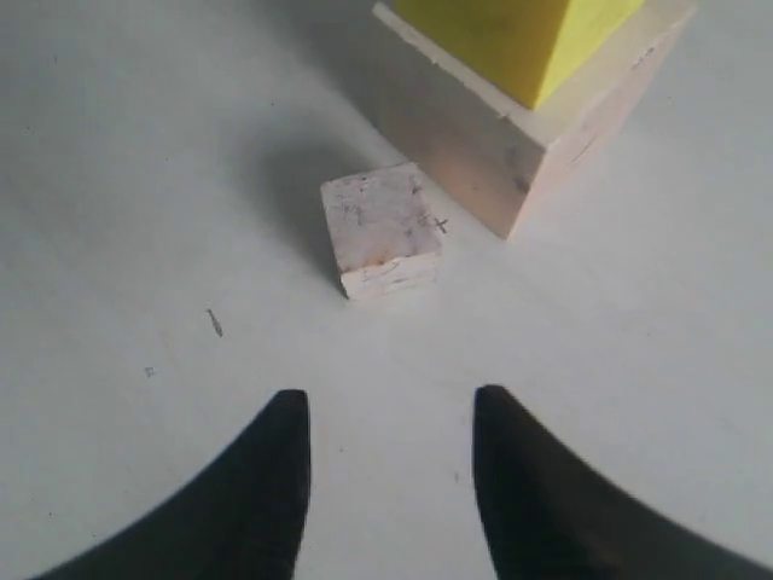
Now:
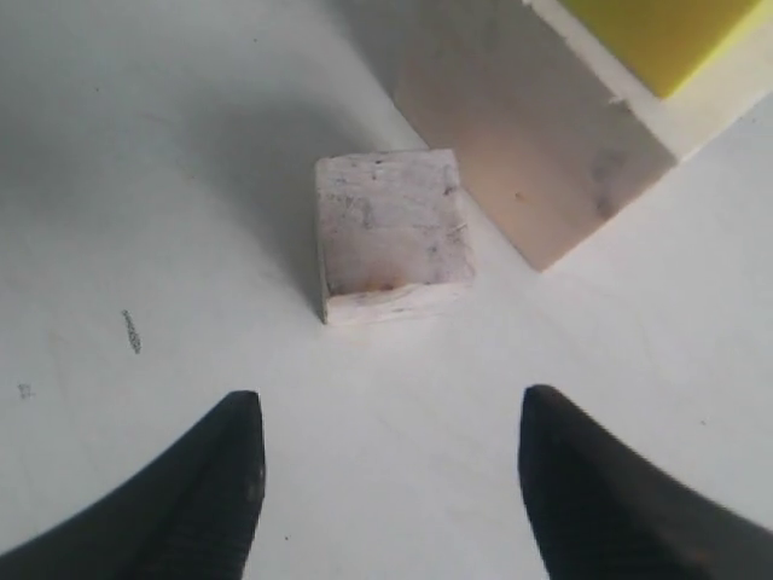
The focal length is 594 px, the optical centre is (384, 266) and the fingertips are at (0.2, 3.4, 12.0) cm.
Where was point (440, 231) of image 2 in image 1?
[412, 220]
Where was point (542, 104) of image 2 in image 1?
[464, 122]
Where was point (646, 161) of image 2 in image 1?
[531, 151]
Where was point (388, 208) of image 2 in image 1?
[374, 209]
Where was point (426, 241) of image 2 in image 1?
[403, 227]
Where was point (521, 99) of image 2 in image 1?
[451, 120]
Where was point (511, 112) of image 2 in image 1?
[449, 129]
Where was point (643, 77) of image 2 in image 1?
[516, 98]
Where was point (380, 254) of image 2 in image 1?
[372, 241]
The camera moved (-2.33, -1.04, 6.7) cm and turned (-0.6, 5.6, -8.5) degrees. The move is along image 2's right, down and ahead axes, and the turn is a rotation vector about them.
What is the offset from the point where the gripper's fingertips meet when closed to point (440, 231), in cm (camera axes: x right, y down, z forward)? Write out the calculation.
In image 1: (412, 220)
Lens distortion: small
With the camera's turn undone = (412, 220) rotated by (0.6, -5.6, 8.5) degrees = (361, 214)
Parallax in x = 361 - 440 = -79 px
Pixels from centre = 361 - 384 = -23 px
Depth = (focal length * move right - pixels from centre * move ahead) / parallax = (594 * (-2.33) - (-23) * 6.7) / (-79) = (-1384.02 - (-154.1)) / (-79) = -1229.92 / (-79) = 15.6 cm
Right of the camera = (x - centre x) * depth / focal length = (440 - 384) * 15.6 / 594 = 1.5 cm
Down from the camera = (y - centre y) * depth / focal length = (231 - 266) * 15.6 / 594 = -0.9 cm
From the fingertips = (right, down, depth) - fingertips = (1.5, -0.9, 15.6) - (0.2, 3.4, 12.0) = (1.3, -4.3, 3.6) cm
Would closing now pinch that exact spot? no
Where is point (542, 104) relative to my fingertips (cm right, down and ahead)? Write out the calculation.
In image 1: (464, 122)
Lens distortion: small
With the camera's turn undone = (464, 122) rotated by (0.6, -5.6, 8.5) degrees = (426, 126)
Parallax in x = 426 - 542 = -116 px
Pixels from centre = 426 - 384 = 42 px
Depth = (focal length * move right - pixels from centre * move ahead) / parallax = (594 * (-2.33) - 42 * 6.7) / (-116) = (-1384.02 - 281.4) / (-116) = -1665.42 / (-116) = 14.4 cm
Right of the camera = (x - centre x) * depth / focal length = (542 - 384) * 14.4 / 594 = 3.8 cm
Down from the camera = (y - centre y) * depth / focal length = (104 - 266) * 14.4 / 594 = -3.9 cm
From the fingertips = (right, down, depth) - fingertips = (3.8, -3.9, 14.4) - (0.2, 3.4, 12.0) = (3.6, -7.3, 2.4) cm
Would closing now pinch that exact spot? no
